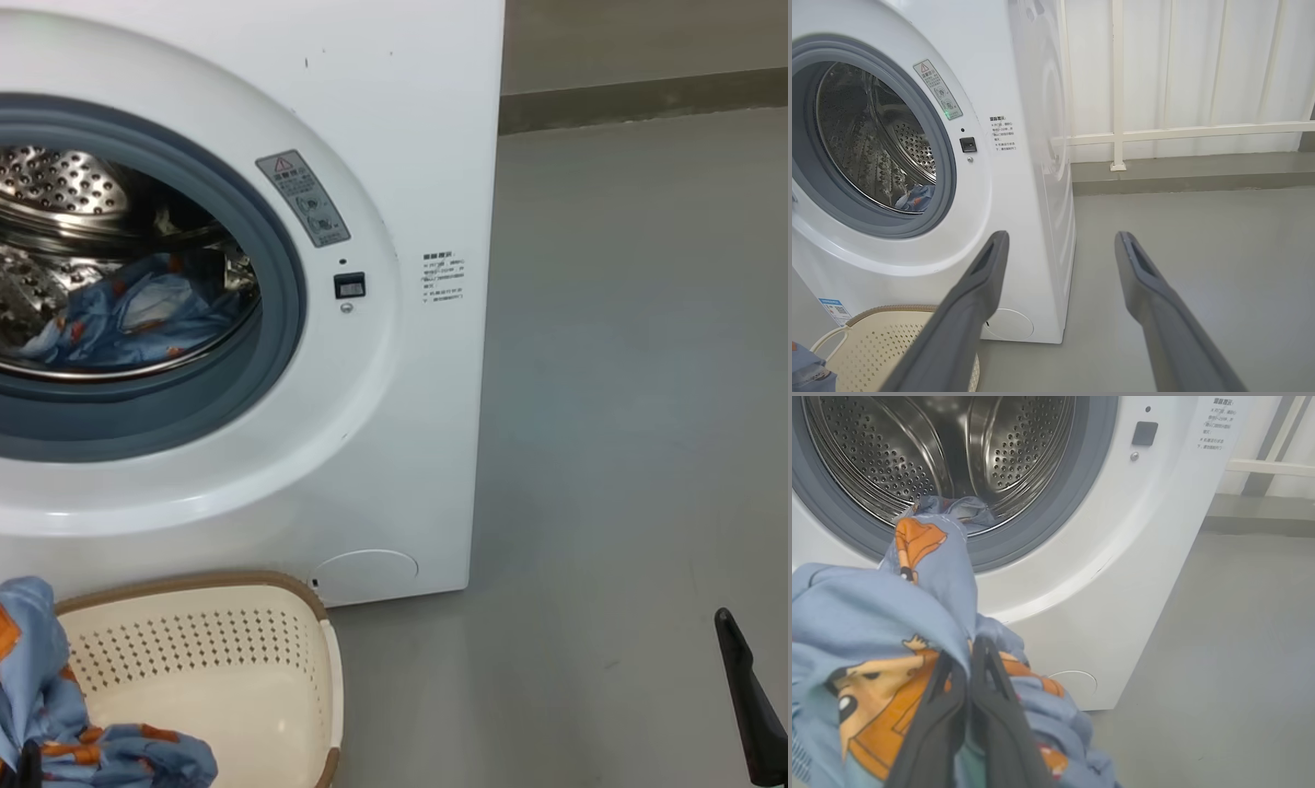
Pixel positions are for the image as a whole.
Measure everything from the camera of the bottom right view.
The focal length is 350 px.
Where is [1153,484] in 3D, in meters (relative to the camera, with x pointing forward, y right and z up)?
(0.386, 0.101, 0.111)

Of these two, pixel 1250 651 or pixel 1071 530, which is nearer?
pixel 1071 530

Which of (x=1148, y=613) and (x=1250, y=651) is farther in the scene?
(x=1250, y=651)

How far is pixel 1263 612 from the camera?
3.104ft

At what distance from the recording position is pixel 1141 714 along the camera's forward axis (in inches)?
24.75

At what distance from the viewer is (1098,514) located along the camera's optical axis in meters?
0.394

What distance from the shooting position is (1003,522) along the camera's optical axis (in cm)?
39.6

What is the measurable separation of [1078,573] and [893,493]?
0.265 meters

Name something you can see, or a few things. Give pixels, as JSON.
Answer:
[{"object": "clothes", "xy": [867, 636]}]

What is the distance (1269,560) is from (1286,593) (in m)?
0.183

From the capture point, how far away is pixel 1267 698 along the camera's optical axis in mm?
715

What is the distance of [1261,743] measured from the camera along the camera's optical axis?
0.628 meters

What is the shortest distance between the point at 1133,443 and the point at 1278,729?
56.6 cm

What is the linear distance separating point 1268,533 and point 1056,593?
1218 millimetres

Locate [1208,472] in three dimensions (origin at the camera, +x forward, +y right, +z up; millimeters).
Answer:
(383, 153, 121)

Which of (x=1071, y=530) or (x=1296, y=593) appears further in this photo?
(x=1296, y=593)

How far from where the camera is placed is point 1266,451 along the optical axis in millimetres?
1354

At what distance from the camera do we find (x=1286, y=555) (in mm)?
1245
